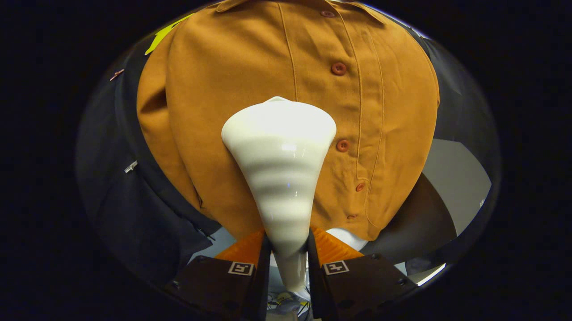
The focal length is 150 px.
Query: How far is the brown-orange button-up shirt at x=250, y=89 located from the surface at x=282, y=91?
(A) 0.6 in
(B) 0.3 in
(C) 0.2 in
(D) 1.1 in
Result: D
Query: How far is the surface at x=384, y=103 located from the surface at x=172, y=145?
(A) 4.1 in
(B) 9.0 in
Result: B
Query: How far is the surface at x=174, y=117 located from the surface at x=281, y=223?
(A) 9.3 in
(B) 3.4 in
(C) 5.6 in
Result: C
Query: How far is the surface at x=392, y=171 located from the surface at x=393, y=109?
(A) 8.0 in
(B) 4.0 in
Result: B
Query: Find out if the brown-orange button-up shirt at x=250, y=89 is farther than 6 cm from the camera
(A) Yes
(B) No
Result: A
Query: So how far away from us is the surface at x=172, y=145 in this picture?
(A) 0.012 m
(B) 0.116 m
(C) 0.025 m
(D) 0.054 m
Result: B
